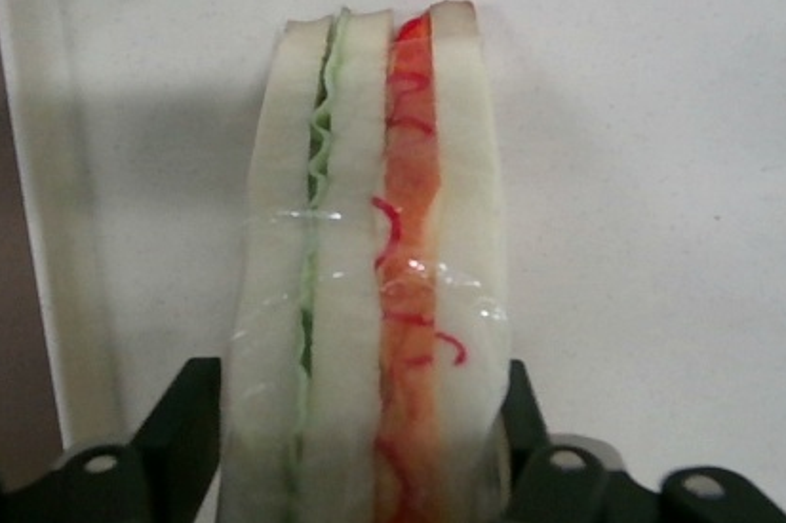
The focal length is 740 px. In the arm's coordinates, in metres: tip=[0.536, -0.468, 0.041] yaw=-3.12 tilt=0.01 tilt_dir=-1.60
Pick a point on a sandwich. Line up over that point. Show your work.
Sandwich: at (372, 316)
Going straight down, the gripper lands at: (359, 390)
Error right in the image ~ 0.005 m
Error up in the image ~ 0.028 m
Image right, in the arm's axes = (cos(yaw), sin(yaw)) = (cos(-3.12), sin(-3.12)) = (-1.000, -0.022)
Image up, in the arm's axes = (-sin(yaw), cos(yaw)) = (0.022, -1.000)
Move = error right * image right + error up * image up = 0.005 * (-1.000, -0.022) + 0.028 * (0.022, -1.000) = (-0.004, -0.028) m
Goal = tip + move = (0.536, -0.468) + (-0.004, -0.028) = (0.532, -0.496) m
Distance to move = sqrt((-0.004)**2 + (-0.028)**2) = 0.028 m
Lined up already (within 0.02 m)? 0.028 >= 0.02, so no
